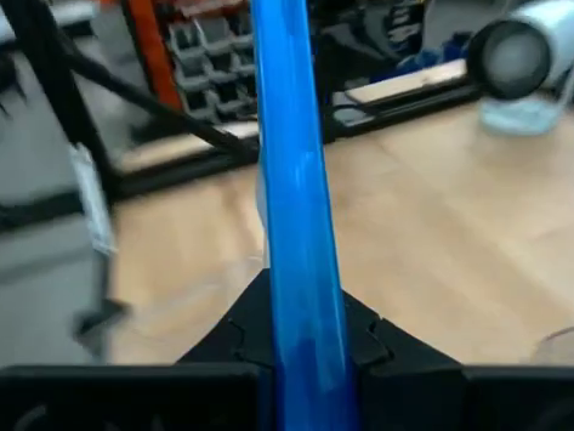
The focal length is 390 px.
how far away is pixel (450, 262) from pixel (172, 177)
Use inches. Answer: 16.1 inches.
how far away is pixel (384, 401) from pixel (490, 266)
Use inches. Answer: 16.3 inches.
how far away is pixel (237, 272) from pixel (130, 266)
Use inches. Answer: 5.6 inches.
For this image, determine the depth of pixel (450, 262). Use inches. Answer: 16.9 inches.
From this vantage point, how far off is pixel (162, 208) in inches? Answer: 22.5 inches.
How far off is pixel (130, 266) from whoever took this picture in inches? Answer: 18.8 inches.
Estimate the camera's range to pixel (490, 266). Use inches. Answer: 16.5 inches.
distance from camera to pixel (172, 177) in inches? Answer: 23.9 inches.
